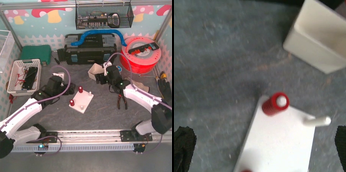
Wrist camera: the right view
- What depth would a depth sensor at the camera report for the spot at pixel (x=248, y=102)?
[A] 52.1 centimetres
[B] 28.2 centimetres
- B
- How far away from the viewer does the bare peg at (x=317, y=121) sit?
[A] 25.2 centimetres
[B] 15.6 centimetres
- A
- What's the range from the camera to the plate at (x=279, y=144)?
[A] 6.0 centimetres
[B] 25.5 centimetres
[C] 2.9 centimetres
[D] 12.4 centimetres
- B
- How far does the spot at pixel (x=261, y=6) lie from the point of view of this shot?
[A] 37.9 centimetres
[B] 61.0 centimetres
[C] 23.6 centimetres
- A
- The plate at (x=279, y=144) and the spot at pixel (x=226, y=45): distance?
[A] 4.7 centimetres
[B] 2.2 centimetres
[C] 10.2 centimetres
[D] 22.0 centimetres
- D
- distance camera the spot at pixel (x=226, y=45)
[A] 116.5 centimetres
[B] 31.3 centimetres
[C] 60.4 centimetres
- B
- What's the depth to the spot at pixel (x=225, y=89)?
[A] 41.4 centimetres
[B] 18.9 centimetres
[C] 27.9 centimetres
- C
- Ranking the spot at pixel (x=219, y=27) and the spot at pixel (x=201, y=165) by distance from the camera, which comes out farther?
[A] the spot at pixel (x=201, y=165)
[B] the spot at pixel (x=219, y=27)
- B
